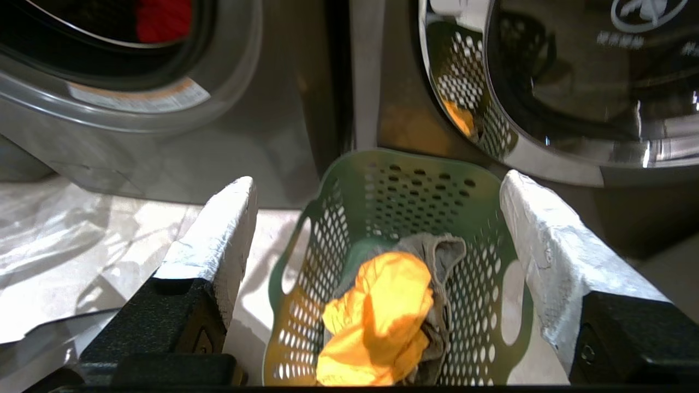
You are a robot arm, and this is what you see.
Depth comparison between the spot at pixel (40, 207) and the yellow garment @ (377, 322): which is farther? spot at pixel (40, 207)
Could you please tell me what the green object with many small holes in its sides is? A plastic laundry basket
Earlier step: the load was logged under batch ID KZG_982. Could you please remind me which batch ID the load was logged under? The load was logged under batch ID KZG_982.
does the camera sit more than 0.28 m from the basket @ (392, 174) Yes
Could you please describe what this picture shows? A gripper is held above a laundry basket with some cloth items in it, in front of two front-loading laundry machines.
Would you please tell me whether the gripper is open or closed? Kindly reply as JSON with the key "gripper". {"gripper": "open"}
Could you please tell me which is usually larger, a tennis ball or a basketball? A basketball
